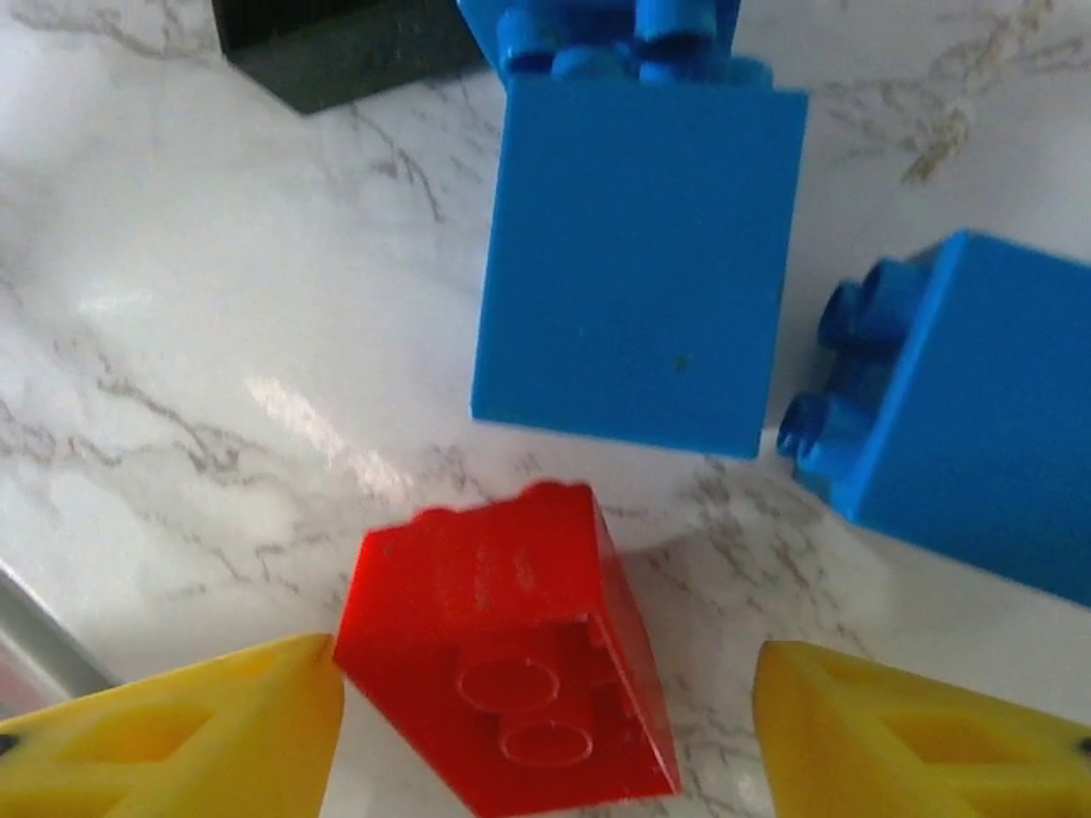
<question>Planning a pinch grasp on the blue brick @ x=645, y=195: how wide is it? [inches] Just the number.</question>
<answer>1.2</answer>
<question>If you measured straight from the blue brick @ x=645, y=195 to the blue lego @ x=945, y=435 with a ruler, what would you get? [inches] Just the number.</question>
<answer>1.5</answer>
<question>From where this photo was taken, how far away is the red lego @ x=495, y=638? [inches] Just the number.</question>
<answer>3.0</answer>
